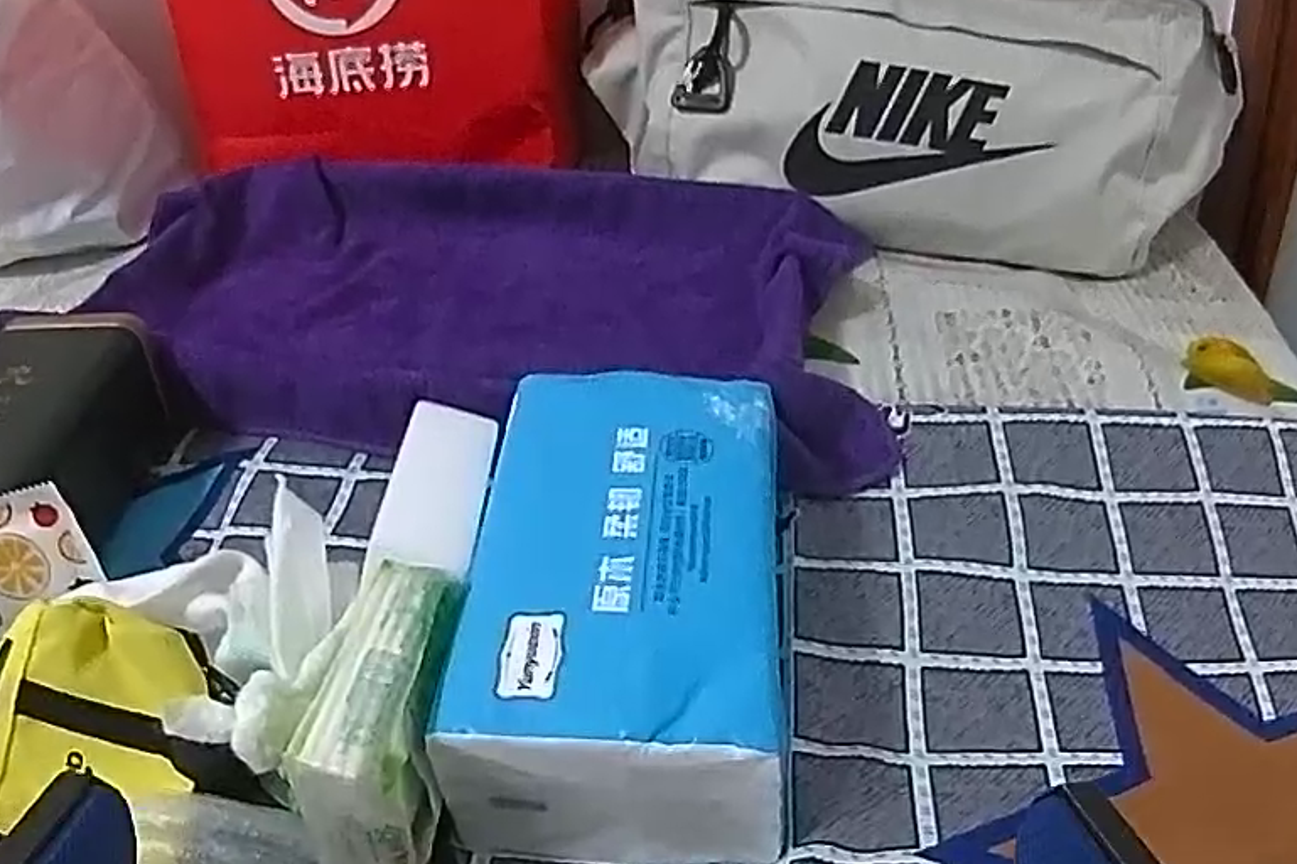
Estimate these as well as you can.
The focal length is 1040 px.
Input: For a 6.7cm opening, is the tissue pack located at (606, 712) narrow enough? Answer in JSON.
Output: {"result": false}
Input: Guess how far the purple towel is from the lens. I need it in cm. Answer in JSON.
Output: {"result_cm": 52.1}
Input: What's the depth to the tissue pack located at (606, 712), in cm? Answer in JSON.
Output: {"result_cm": 24.8}
